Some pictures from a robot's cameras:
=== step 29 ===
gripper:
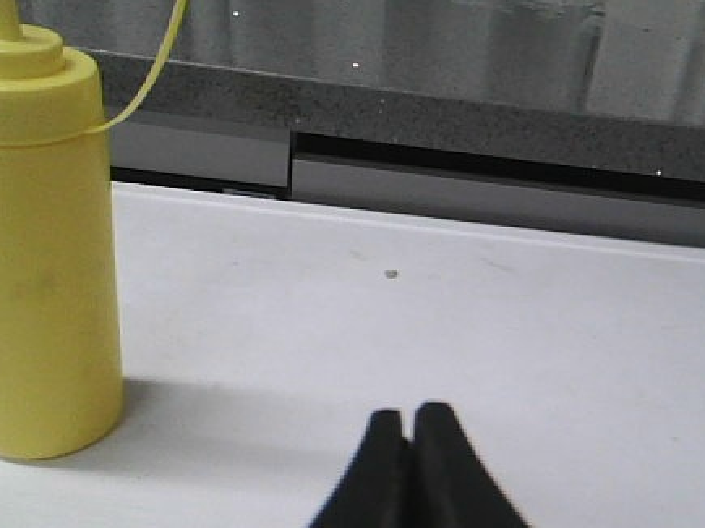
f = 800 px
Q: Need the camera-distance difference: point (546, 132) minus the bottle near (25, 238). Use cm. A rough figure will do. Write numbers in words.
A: Twenty-four centimetres
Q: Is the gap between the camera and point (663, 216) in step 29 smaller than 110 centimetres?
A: Yes
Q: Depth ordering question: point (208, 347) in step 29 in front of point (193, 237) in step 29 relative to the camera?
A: Yes
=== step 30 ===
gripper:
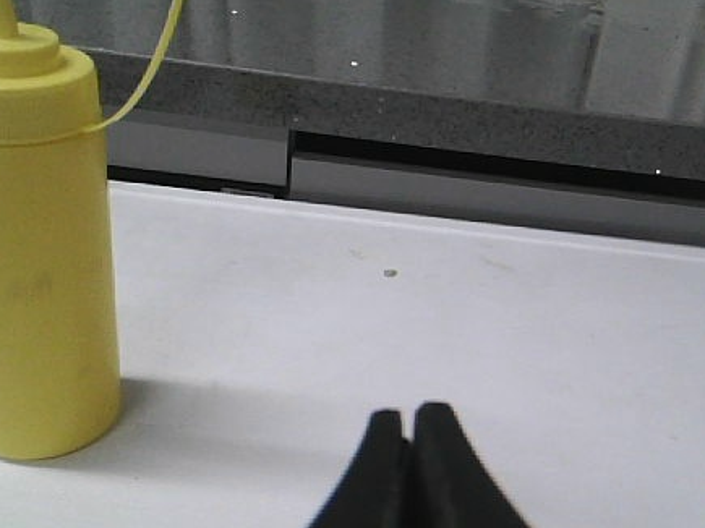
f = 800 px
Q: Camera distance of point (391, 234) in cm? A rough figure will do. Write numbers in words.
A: Fifty-six centimetres
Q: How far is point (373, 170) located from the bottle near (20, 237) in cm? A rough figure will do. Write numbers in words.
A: Thirty-three centimetres
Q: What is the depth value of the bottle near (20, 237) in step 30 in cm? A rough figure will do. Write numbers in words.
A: Thirty centimetres
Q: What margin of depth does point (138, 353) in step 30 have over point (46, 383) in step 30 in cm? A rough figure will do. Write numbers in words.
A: Nine centimetres
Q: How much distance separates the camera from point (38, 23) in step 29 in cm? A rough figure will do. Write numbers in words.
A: Sixty centimetres
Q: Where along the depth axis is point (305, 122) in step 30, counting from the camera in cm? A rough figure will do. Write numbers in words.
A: Fifty-six centimetres
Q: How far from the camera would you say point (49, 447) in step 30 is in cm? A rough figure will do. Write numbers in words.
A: Thirty-five centimetres
